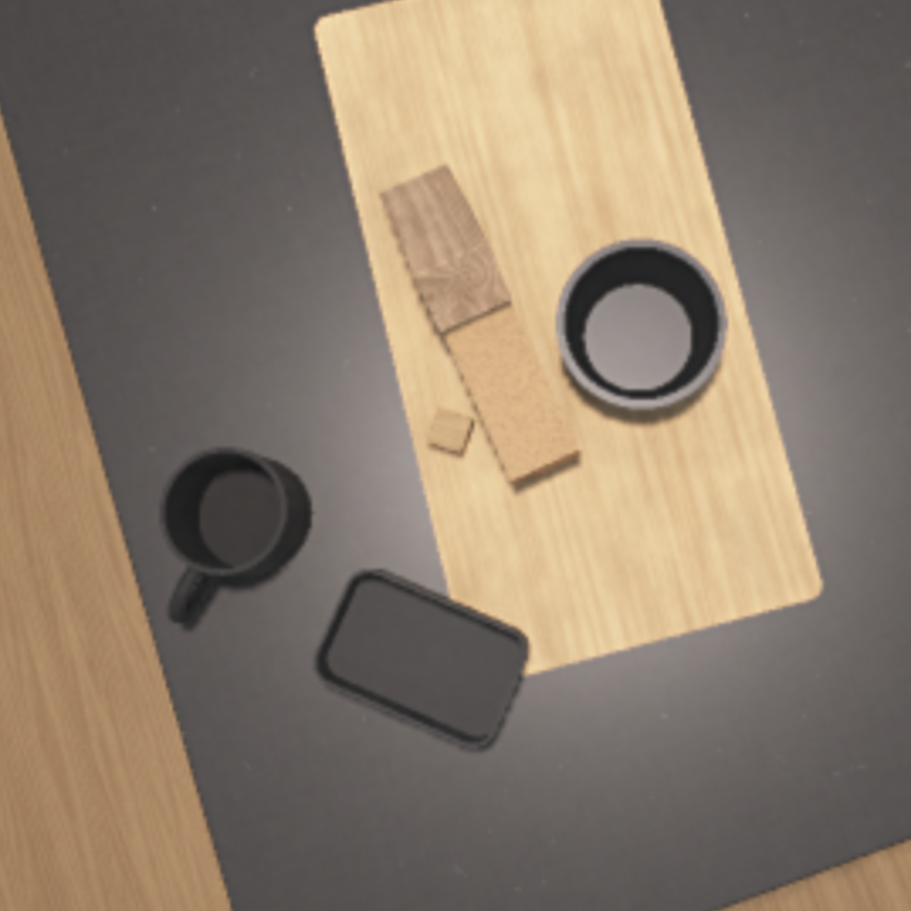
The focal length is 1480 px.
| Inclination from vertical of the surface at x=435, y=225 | 45° |
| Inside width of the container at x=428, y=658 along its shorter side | 68 millimetres |
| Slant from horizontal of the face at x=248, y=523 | 0° |
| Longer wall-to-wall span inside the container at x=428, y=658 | 113 millimetres |
